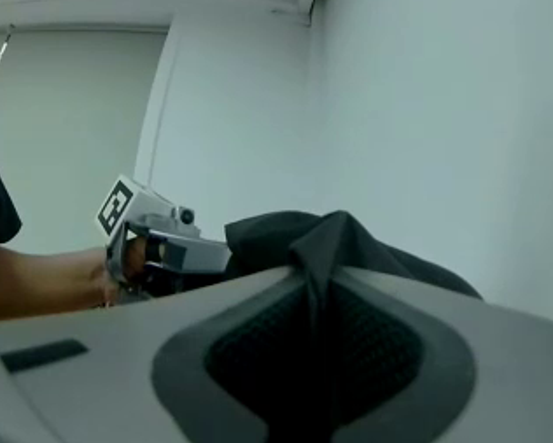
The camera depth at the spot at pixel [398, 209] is 60 cm.
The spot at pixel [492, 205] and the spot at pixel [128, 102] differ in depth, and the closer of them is the spot at pixel [492, 205].
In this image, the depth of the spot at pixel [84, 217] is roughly 159 cm.
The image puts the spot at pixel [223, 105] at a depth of 149 cm.
